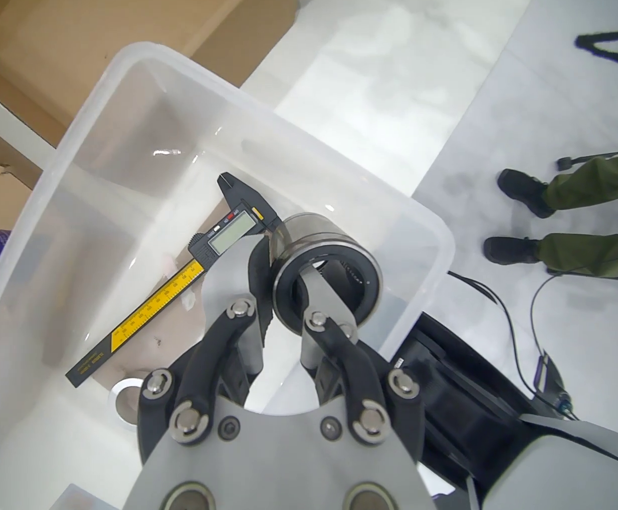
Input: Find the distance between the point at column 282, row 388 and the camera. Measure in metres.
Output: About 0.21 metres.
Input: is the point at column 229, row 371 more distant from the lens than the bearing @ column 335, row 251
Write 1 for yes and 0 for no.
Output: 0
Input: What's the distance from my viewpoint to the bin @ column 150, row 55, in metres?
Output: 0.11 metres, roughly.
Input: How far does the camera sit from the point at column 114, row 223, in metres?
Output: Roughly 0.16 metres.
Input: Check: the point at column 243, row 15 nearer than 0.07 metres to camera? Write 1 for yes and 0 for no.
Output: 0
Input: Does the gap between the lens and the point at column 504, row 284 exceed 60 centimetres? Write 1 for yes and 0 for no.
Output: 1
